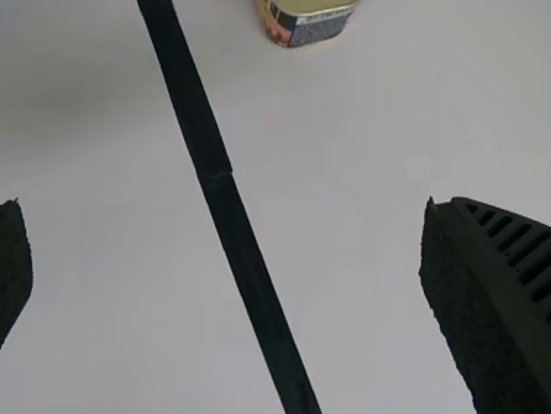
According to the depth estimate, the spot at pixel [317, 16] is 30.0 centimeters from the camera.
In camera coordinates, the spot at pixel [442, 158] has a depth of 33.5 centimeters.
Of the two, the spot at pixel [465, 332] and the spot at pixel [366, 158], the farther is the spot at pixel [366, 158].
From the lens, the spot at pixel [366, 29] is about 34.1 centimeters away.
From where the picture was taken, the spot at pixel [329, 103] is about 33.3 centimeters away.
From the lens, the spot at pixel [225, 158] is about 32.4 centimeters away.
